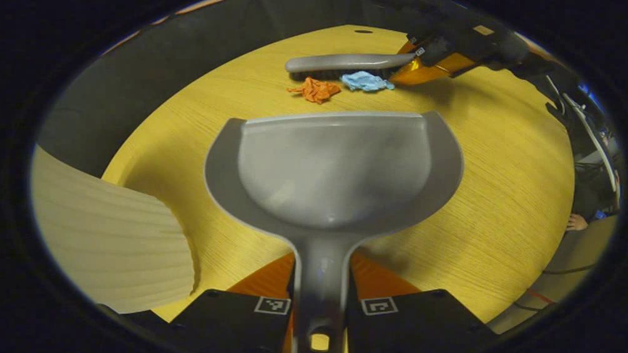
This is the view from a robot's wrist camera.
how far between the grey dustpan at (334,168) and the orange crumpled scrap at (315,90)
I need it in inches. 5.3
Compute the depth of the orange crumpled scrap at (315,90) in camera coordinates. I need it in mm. 240
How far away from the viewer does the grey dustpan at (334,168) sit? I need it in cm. 18.1
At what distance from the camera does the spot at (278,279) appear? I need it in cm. 9.3
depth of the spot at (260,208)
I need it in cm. 16.8
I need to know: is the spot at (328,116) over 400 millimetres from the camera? No
